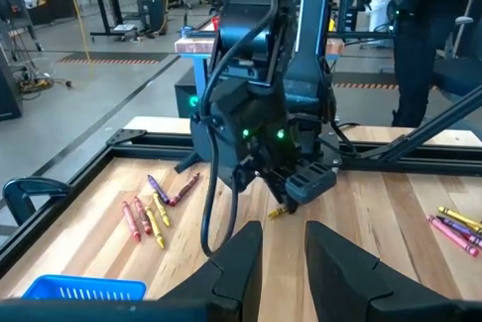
Right now, the blue basket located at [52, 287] is 12.3 inches from the gripper tips.
Depth-wise, along the approach, the yellow crayon located at [155, 194] lies in front of the fingers by 14.9 inches.
The lateral shift required before the jaws line up with the yellow crayon located at [155, 194] is 6.9 inches left.
